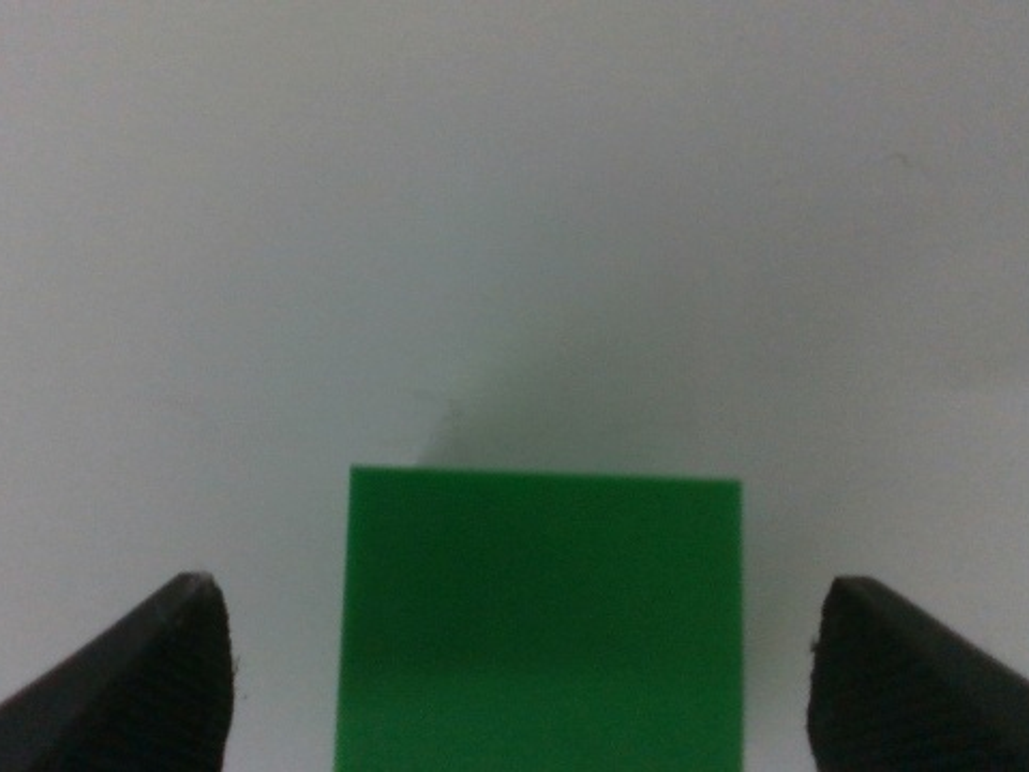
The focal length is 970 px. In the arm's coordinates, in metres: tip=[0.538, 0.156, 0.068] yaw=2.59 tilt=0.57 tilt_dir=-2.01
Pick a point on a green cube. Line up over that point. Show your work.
Green cube: at (541, 618)
Where the gripper would land: (518, 647)
Error right in the image ≈ 0.004 m
Error up in the image ≈ 0.003 m
Image right, in the arm's axes = (cos(yaw), sin(yaw)) = (cos(2.59), sin(2.59)) = (-0.852, 0.524)
Image up, in the arm's axes = (-sin(yaw), cos(yaw)) = (-0.524, -0.852)
Move = error right · image right + error up · image up = 0.004 · (-0.852, 0.524) + 0.003 · (-0.524, -0.852) = (-0.005, 0.000) m
New position = tip + move = (0.538, 0.156) + (-0.005, 0.000) = (0.533, 0.156) m
Distance to move = √((-0.005)² + 0.000²) = 0.005 m
Lined up to begin with (within 0.02 m)? 0.005 < 0.02, so yes
